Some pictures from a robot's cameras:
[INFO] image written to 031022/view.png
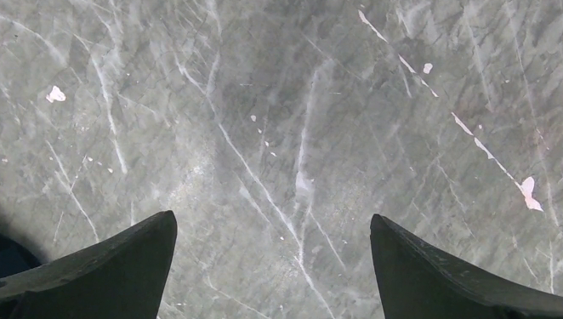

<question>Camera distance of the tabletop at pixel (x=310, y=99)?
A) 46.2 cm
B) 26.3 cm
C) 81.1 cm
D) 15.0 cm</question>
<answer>B</answer>
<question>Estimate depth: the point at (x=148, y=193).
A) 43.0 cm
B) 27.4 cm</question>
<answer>B</answer>
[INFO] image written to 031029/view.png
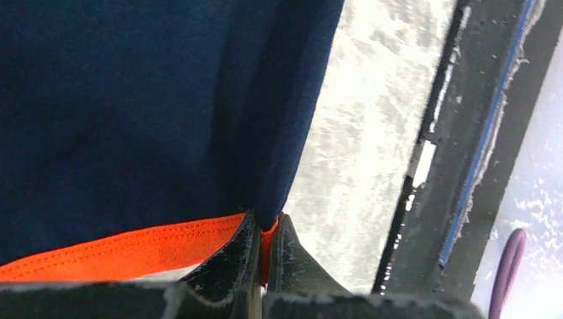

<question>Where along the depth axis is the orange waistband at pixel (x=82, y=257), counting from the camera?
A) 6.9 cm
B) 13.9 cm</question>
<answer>B</answer>
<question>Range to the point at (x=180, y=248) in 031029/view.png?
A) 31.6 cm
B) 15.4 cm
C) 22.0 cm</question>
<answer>B</answer>
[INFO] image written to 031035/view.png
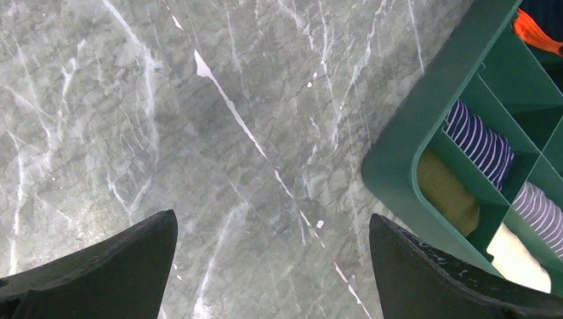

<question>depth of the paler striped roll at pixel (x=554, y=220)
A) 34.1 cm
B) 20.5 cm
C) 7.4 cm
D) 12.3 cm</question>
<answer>A</answer>
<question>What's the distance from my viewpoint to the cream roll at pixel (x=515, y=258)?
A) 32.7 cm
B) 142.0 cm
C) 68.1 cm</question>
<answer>A</answer>
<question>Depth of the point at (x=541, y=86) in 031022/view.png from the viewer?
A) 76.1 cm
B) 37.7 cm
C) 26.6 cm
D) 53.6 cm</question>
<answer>C</answer>
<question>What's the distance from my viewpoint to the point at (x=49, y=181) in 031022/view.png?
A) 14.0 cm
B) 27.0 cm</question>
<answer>B</answer>
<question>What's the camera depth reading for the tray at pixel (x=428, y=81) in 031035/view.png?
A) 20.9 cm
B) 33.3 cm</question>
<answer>B</answer>
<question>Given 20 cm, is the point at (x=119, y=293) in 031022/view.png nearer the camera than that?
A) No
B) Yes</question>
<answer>B</answer>
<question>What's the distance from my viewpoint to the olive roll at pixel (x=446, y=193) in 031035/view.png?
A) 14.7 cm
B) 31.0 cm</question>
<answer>B</answer>
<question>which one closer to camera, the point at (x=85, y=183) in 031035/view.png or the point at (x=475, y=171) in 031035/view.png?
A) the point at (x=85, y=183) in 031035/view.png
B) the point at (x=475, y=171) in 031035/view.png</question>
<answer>A</answer>
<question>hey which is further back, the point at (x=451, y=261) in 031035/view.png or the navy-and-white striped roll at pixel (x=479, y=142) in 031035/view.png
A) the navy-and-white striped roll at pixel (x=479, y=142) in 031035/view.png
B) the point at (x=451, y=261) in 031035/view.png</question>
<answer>A</answer>
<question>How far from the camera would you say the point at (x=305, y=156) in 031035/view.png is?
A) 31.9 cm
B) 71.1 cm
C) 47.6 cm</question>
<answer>A</answer>
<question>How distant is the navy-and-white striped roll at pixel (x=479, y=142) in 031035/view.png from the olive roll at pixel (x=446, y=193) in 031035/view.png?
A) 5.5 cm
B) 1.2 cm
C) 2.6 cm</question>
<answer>A</answer>
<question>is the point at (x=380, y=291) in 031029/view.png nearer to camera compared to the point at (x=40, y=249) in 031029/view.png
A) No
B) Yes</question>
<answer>A</answer>
